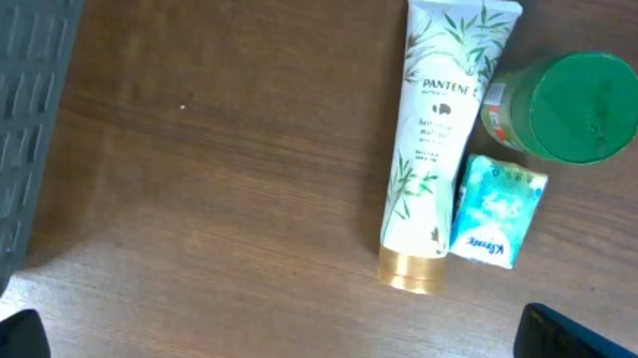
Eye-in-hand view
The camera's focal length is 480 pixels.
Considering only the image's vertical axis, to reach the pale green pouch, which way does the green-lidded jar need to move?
Down.

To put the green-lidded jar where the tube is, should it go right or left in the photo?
Left.

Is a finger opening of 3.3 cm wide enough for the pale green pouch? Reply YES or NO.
NO.

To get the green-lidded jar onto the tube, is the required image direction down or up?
Up.

